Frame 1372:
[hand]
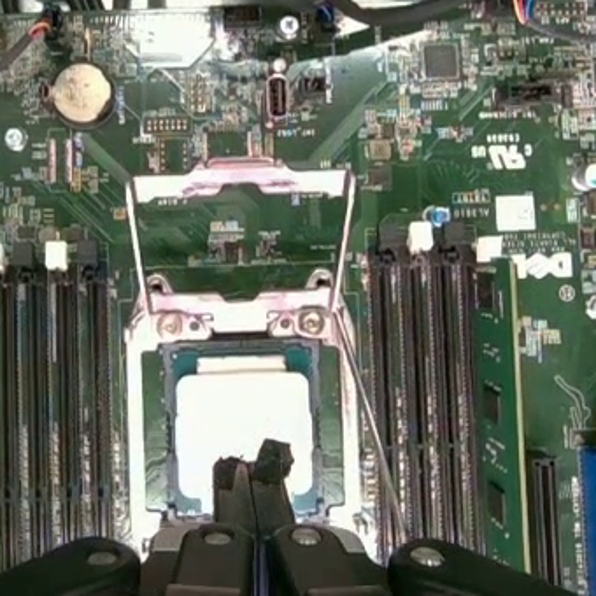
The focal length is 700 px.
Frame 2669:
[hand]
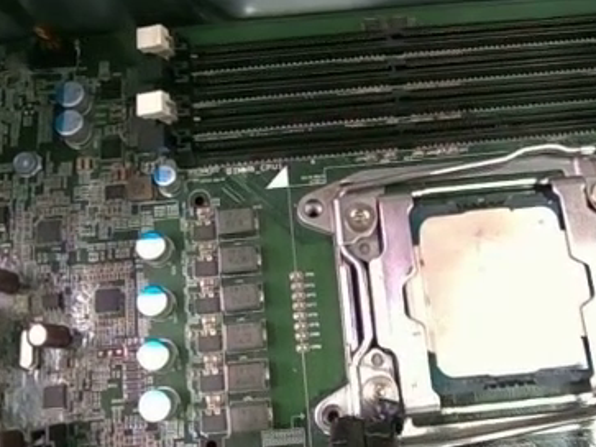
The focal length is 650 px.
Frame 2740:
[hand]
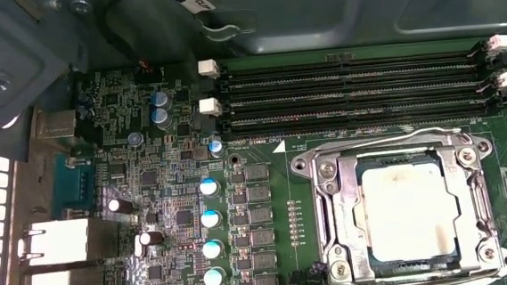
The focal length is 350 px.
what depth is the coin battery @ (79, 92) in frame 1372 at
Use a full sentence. The coin battery @ (79, 92) in frame 1372 lies at roughly 23.5 centimetres from the camera.
